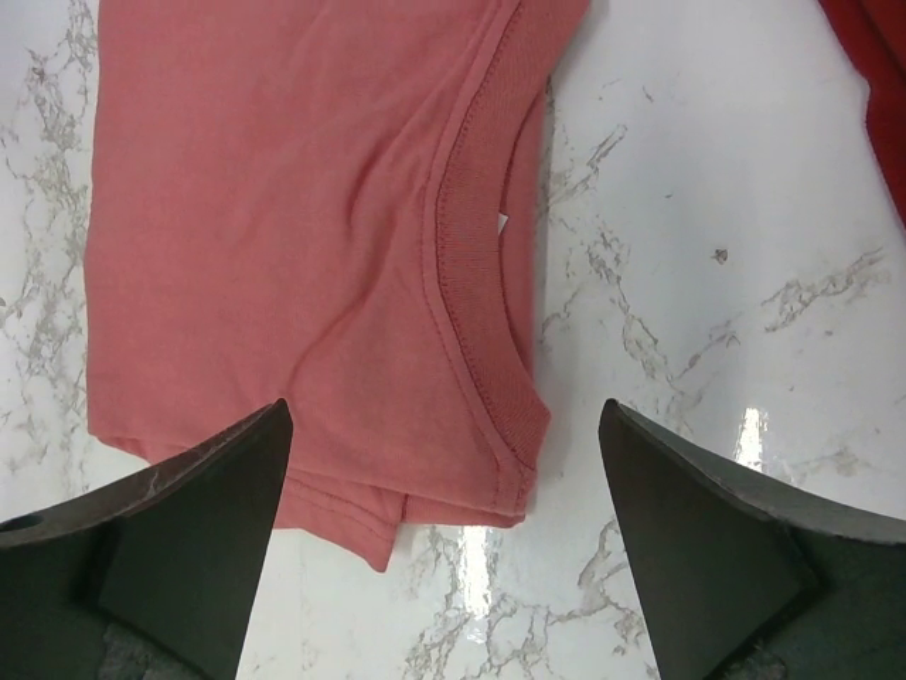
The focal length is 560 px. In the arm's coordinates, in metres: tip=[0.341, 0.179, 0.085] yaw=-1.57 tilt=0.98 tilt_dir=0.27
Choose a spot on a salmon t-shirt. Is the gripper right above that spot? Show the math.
Salmon t-shirt: pixel (313, 163)
Going straight down, the gripper lands at: (498, 407)
Error right in the image ≈ -0.077 m
Error up in the image ≈ 0.099 m
Image right, in the arm's axes = (cos(yaw), sin(yaw)) = (cos(-1.57), sin(-1.57)) = (0.001, -1.000)
Image up, in the arm's axes = (-sin(yaw), cos(yaw)) = (1.000, 0.001)
Move = error right × image right + error up × image up = -0.077 × (0.001, -1.000) + 0.099 × (1.000, 0.001) = (0.099, 0.077) m
New position = tip + move = (0.341, 0.179) + (0.099, 0.077) = (0.440, 0.256) m
Length of the move = √(0.099² + 0.077²) = 0.125 m
Lined up (within 0.02 m)? 0.125 ≥ 0.02, so no
